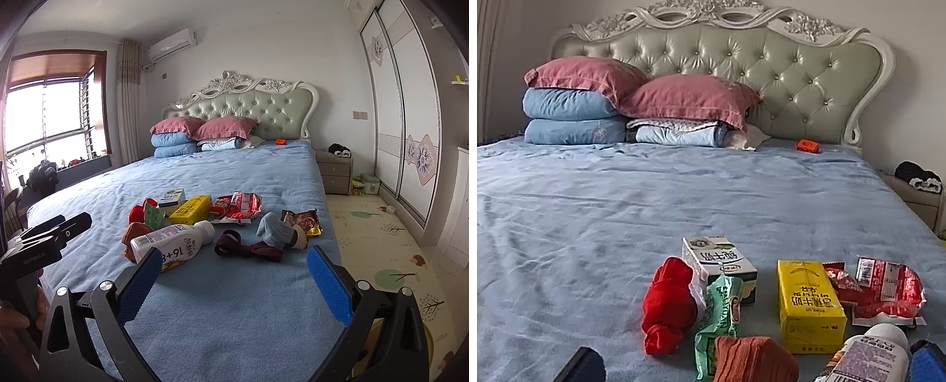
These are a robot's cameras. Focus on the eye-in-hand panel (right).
[request] Depth ordering question: the green wrapper at pixel <718, 326> in front of the white milk carton at pixel <718, 262> relative to the camera?
[A] Yes
[B] No
[reply] [A] Yes
[request] How much is the distance from the white milk carton at pixel <718, 262> to the red sock at pixel <667, 307>?
[A] 10 centimetres
[B] 15 centimetres
[C] 7 centimetres
[D] 21 centimetres
[reply] [A] 10 centimetres
[request] dist the green wrapper at pixel <718, 326> to the yellow carton at pixel <807, 305>?
[A] 8 centimetres
[B] 4 centimetres
[reply] [A] 8 centimetres
[request] What depth does the camera see the spot at <545, 314> at?
[A] 33 centimetres
[B] 72 centimetres
[C] 158 centimetres
[reply] [A] 33 centimetres
